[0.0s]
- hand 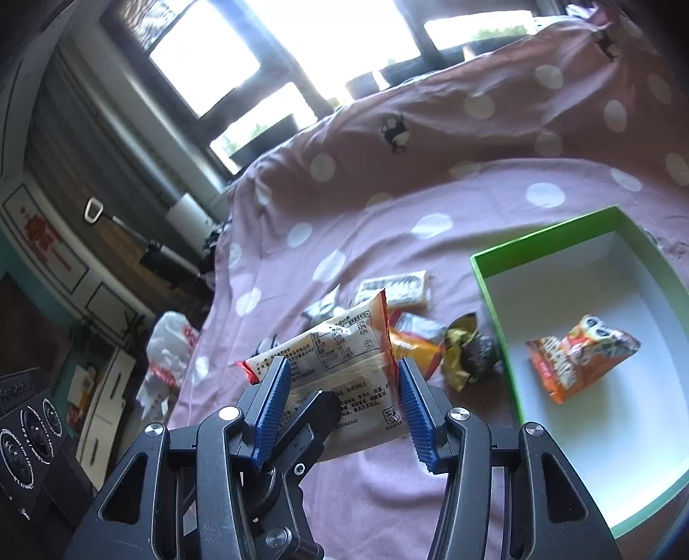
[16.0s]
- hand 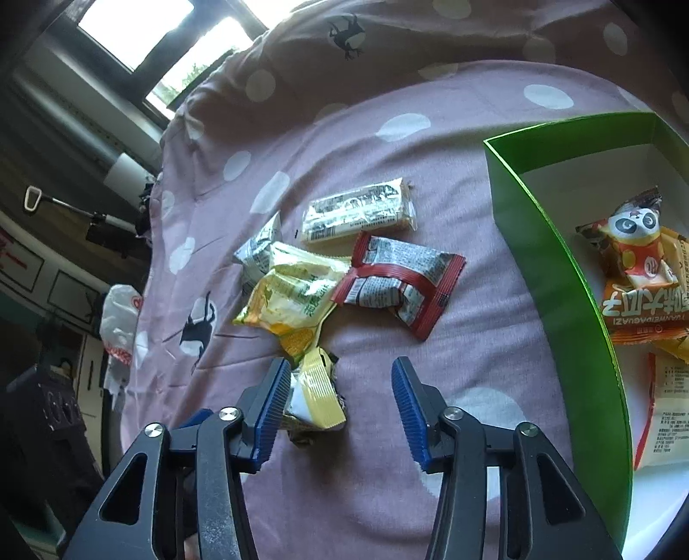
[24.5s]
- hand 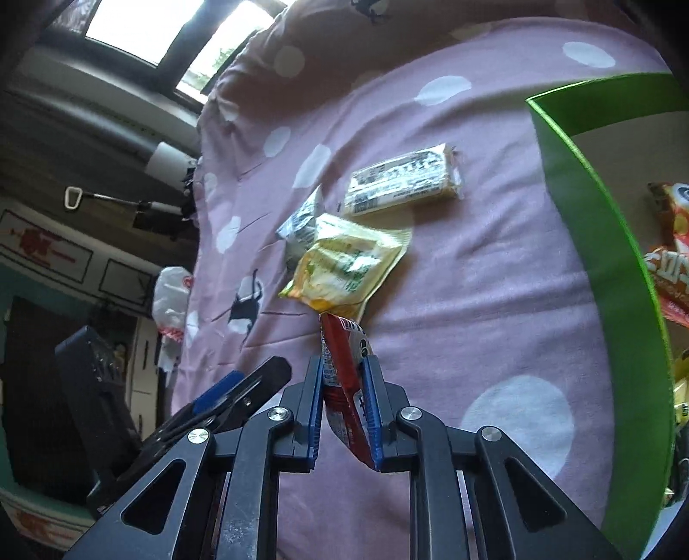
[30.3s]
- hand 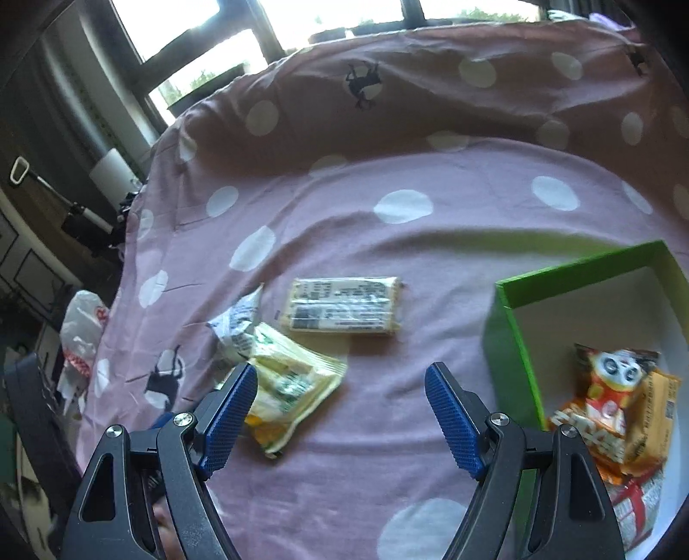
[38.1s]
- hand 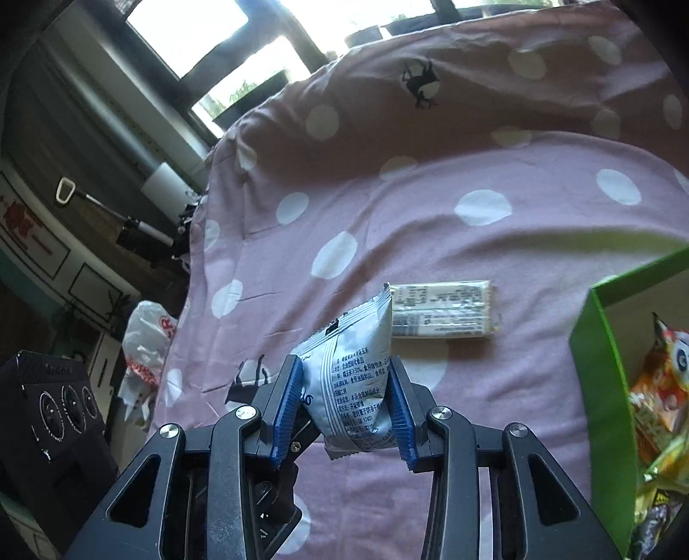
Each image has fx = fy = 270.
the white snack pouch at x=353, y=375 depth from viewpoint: 10.1 cm
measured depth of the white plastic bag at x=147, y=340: 62.9 cm
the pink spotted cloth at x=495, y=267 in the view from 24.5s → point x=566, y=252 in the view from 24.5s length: 4.8 cm
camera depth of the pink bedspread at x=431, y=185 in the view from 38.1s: 32.6 cm
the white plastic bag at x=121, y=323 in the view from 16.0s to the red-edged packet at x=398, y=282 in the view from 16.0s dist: 83.3 cm
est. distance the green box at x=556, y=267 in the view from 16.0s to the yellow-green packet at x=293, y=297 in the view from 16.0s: 17.3 cm
